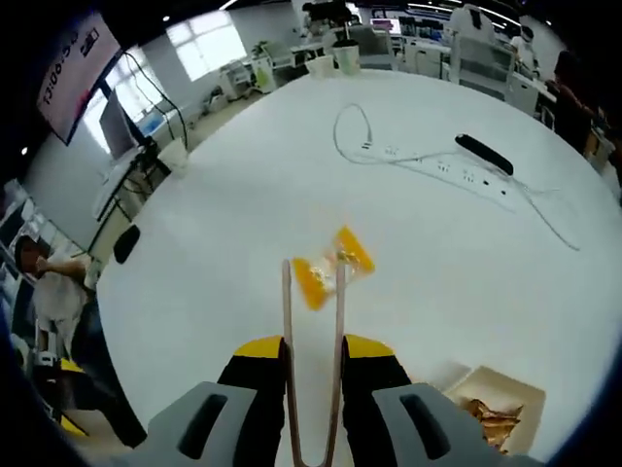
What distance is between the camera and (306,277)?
0.621ft

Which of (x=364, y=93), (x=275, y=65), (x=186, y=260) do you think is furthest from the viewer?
(x=275, y=65)

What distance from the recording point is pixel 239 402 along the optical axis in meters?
0.048

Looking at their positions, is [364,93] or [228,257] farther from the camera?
[364,93]

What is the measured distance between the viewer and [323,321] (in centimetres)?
18.2

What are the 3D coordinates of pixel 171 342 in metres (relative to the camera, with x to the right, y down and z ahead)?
(-0.190, 0.136, 0.201)

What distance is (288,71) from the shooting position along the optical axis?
8.446 feet

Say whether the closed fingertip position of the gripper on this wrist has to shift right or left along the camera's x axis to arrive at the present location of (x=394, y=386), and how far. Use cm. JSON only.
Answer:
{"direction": "right", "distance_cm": 1.8}

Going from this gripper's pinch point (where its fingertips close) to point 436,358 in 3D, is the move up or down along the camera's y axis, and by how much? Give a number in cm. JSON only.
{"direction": "down", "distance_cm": 4.9}

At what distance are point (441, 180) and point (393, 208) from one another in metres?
0.092

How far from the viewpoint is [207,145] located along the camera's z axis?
47.4 centimetres

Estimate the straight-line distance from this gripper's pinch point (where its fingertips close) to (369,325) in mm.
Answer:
62

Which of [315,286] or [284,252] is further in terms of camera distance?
[284,252]

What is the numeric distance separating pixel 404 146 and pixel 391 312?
256mm

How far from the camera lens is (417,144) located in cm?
28.0

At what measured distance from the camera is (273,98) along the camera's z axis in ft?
1.818

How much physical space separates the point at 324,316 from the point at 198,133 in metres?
3.688

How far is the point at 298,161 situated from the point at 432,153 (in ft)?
0.717

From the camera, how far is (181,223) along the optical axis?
1.039 feet

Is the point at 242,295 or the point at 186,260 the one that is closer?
the point at 242,295

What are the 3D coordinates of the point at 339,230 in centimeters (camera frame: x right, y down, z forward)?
(2.9, -1.2, 23.0)

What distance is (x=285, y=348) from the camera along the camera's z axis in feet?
0.308

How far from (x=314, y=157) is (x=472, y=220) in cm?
25.1

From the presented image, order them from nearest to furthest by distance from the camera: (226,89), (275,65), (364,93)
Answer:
(364,93), (275,65), (226,89)

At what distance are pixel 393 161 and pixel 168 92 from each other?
454.4 centimetres

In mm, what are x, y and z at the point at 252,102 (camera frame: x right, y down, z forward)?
(-1054, -2359, 2826)

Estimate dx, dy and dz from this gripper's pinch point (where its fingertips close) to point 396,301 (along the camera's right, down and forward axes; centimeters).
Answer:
(6.5, 0.1, 4.8)
